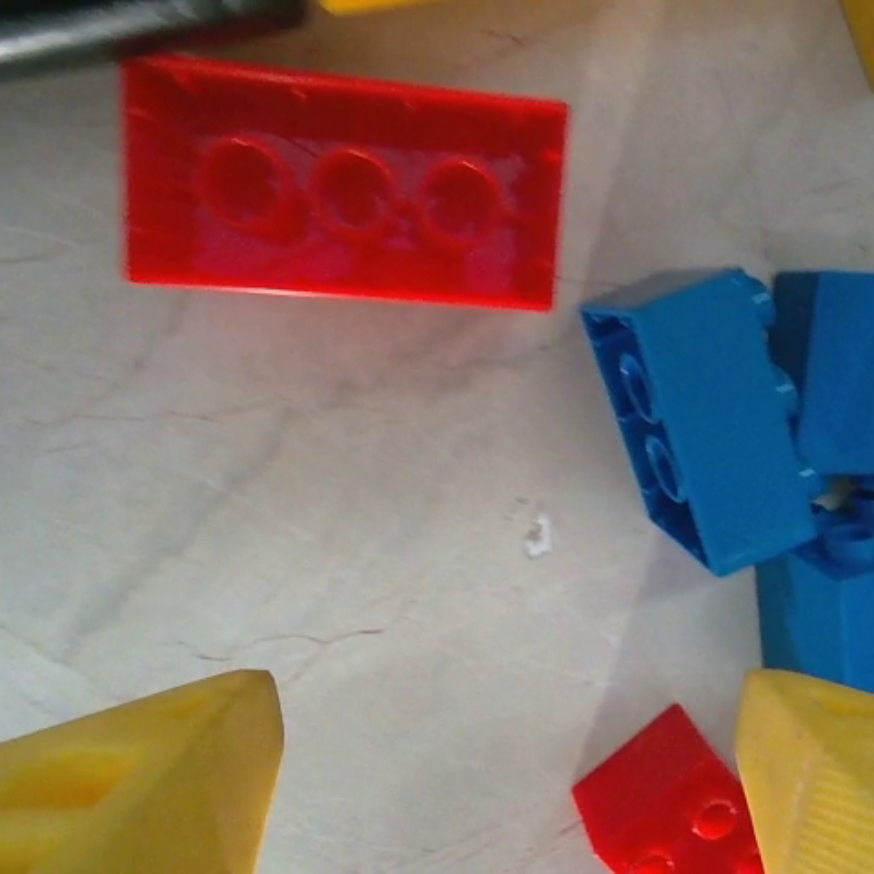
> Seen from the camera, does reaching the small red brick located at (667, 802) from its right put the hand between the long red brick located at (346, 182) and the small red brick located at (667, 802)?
no
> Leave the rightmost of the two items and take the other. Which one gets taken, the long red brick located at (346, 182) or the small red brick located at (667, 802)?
the long red brick
